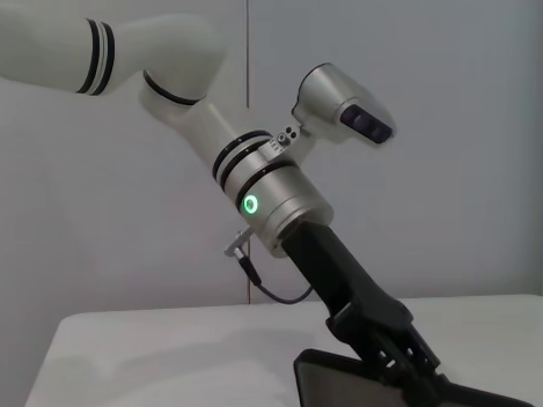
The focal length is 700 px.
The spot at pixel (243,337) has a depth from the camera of 749 millimetres.
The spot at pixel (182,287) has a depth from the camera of 852 millimetres.
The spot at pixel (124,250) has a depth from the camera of 832 millimetres.
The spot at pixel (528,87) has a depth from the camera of 863 millimetres.
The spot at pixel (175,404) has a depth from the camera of 600 millimetres.
